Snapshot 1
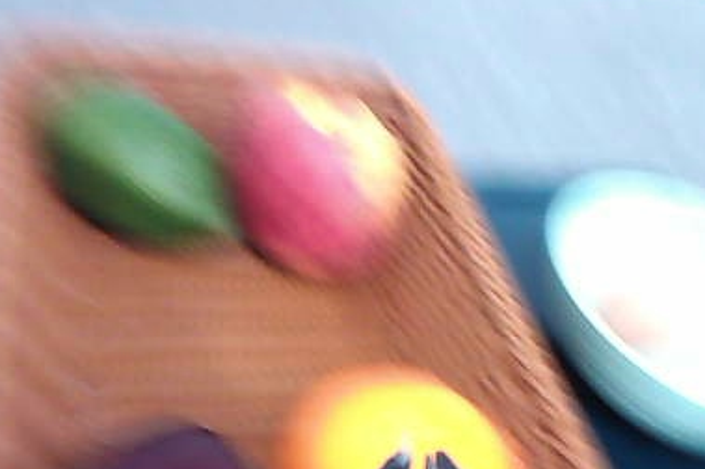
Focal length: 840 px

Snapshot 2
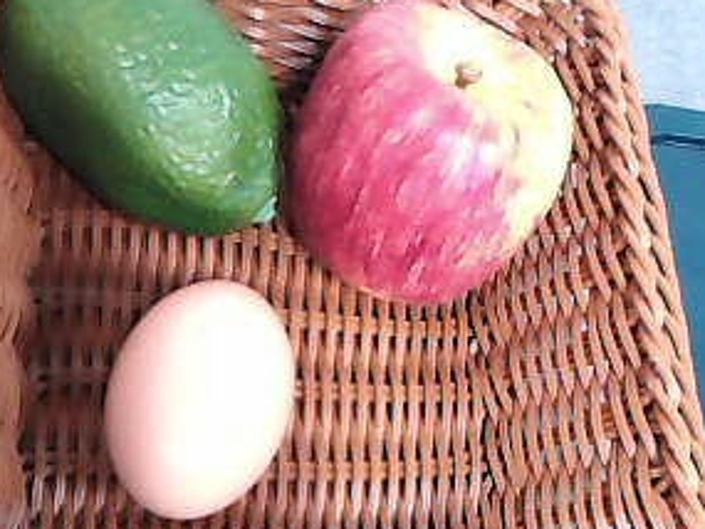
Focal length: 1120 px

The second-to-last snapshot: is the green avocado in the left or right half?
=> Left.
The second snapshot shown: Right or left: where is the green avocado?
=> Left.
